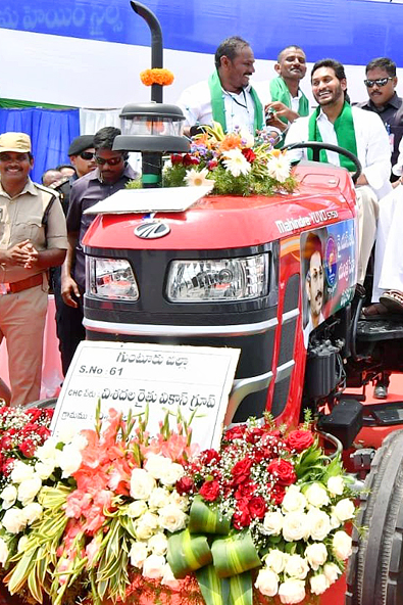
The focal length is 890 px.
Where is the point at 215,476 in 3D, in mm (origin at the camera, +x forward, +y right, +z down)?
(2341, 37, 454)

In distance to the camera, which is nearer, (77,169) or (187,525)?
(187,525)

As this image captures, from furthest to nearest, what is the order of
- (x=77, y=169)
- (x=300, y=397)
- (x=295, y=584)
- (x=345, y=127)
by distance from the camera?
(x=77, y=169) > (x=345, y=127) > (x=300, y=397) > (x=295, y=584)

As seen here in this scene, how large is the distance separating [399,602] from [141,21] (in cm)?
850

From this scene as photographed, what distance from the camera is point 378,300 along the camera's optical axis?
175 inches

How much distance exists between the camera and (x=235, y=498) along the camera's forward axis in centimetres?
231

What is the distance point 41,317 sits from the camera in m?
5.07

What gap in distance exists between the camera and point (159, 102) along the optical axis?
11.0 ft

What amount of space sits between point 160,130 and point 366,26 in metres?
7.45

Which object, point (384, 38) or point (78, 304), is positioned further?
point (384, 38)

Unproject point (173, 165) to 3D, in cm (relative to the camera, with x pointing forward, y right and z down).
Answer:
(327, -10, -50)

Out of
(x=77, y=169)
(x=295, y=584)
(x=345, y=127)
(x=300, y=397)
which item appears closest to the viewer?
(x=295, y=584)

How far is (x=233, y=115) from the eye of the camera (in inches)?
175

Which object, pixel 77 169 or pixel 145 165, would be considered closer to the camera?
pixel 145 165

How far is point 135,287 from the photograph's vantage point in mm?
2826

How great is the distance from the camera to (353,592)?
97.0 inches

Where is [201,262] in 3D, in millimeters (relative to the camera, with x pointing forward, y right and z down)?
(2732, 0, -124)

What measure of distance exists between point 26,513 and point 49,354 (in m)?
4.34

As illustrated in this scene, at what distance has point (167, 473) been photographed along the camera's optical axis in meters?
2.35

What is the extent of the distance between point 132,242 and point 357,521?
108cm

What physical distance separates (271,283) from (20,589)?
3.81 feet

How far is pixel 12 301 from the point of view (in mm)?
4934

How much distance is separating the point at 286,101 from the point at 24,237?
2.37 metres
